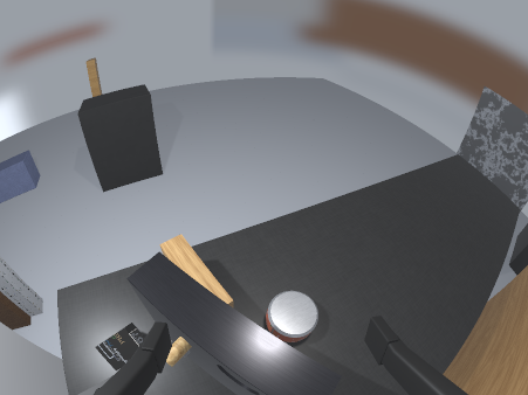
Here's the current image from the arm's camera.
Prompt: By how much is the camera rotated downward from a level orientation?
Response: 40 deg

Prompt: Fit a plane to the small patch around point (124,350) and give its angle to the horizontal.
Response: 50 deg

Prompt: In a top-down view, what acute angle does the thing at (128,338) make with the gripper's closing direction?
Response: 44 deg

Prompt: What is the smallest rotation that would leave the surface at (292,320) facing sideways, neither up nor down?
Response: 90 deg

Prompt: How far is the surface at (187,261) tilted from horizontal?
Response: 0 deg

